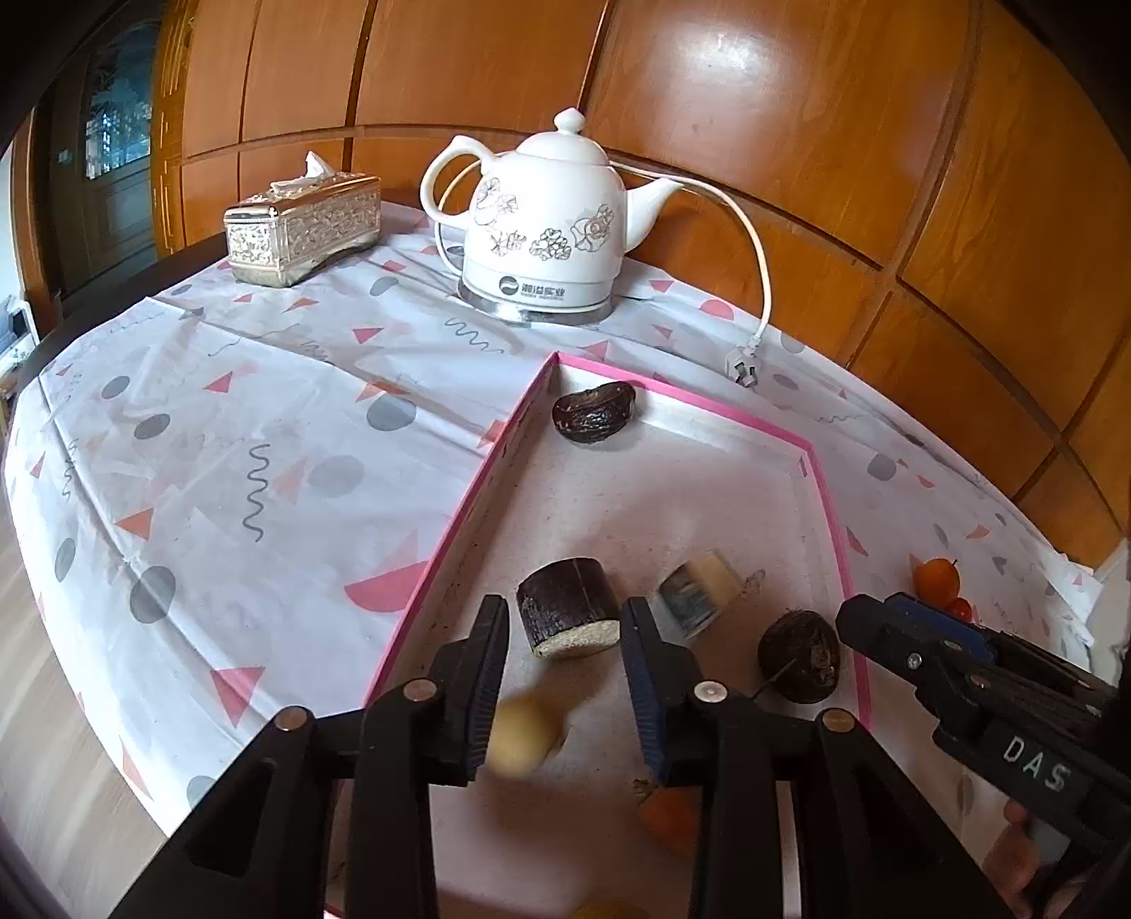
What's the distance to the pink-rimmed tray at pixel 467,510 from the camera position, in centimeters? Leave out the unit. 18
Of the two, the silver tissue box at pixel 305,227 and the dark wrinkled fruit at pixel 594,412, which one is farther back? silver tissue box
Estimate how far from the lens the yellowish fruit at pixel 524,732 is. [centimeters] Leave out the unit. 13
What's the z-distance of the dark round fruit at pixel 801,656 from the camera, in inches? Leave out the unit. 6
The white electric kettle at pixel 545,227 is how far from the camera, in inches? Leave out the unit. 12
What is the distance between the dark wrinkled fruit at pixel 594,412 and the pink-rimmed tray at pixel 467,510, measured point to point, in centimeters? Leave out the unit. 9
